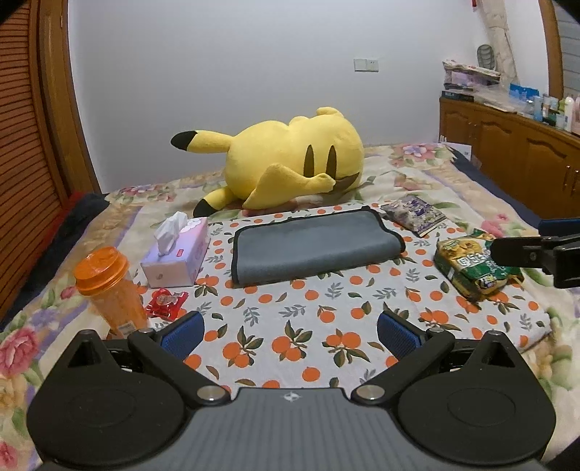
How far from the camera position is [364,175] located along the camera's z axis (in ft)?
2.836

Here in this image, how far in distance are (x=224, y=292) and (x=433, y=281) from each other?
0.345 meters

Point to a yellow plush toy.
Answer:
[294,163]

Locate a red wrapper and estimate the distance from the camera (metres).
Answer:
[167, 303], 0.397 metres

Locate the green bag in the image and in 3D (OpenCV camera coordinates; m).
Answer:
(471, 268), at (0.282, 0.028, 0.356)

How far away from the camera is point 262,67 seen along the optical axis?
1397 millimetres

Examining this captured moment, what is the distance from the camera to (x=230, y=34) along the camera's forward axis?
1.236 metres

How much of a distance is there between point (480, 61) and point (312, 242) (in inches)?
88.04

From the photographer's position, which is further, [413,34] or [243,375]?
[413,34]

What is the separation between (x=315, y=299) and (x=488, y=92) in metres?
1.754

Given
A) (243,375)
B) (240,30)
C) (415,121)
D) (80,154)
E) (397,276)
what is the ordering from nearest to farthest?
(243,375) → (397,276) → (240,30) → (80,154) → (415,121)

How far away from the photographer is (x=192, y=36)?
1.196 m

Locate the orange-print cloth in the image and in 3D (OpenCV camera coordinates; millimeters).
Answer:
(290, 326), at (-2, 104, 361)

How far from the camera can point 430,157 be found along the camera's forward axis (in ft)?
3.151

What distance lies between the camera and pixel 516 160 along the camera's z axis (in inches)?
41.06

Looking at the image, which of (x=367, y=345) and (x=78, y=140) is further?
(x=78, y=140)

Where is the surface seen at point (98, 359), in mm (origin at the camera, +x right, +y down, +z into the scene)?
(-64, 36, 67)

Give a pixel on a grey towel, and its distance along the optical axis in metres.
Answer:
(312, 245), 0.490 metres

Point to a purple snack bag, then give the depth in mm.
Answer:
(413, 214), 536 mm

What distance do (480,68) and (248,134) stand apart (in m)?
1.746

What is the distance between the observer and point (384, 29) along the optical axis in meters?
1.289

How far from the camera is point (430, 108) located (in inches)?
63.90

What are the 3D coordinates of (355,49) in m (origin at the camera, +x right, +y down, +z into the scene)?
(0.419, -1.324, 1.376)
